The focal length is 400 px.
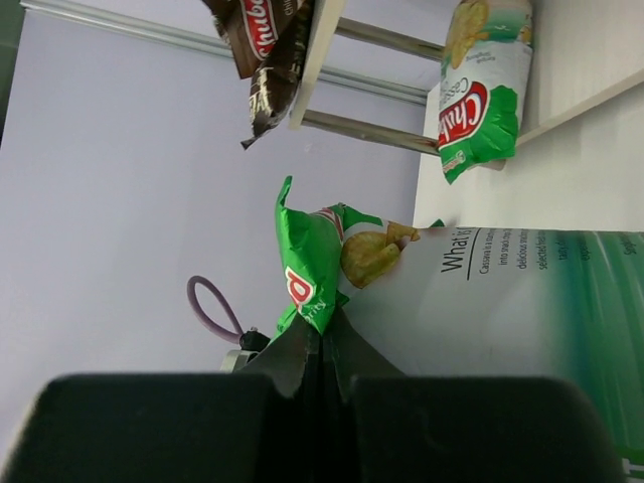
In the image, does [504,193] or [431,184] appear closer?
[504,193]

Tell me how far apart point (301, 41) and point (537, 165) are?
362 millimetres

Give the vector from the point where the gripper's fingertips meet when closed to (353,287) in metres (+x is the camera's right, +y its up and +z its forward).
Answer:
(0.011, 0.005, -0.014)

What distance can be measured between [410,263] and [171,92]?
3.017ft

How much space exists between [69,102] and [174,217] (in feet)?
1.103

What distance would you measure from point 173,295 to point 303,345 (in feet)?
2.806

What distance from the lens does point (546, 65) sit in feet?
1.531

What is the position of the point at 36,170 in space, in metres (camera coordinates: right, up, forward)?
(-0.618, 0.161, 0.832)

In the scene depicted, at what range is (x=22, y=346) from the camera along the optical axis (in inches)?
31.75

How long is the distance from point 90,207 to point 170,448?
3.164 feet

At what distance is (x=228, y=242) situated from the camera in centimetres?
90.5

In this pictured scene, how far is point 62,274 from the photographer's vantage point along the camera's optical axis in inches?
32.64

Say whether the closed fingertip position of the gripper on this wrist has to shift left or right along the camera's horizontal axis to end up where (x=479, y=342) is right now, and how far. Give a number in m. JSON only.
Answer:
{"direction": "right", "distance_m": 0.049}

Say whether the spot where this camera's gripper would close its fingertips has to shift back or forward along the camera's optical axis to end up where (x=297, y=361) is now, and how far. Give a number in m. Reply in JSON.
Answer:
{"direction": "back", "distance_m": 0.069}

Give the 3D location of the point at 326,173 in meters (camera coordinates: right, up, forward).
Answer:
(0.001, 0.176, 0.962)

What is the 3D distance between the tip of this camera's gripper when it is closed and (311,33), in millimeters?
369

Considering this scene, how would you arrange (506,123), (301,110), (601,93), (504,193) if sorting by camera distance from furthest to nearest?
(504,193), (301,110), (506,123), (601,93)

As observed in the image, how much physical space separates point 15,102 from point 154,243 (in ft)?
1.358

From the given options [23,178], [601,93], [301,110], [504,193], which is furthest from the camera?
[23,178]

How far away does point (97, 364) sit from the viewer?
832 mm

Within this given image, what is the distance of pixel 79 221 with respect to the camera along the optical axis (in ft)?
2.763

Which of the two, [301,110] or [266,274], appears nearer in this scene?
[301,110]

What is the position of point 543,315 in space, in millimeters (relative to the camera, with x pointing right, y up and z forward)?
(68, -22, 122)

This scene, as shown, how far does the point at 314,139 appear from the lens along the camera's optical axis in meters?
0.960

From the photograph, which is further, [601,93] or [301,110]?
[301,110]

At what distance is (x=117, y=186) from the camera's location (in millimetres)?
863

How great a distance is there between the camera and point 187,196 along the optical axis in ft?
2.926
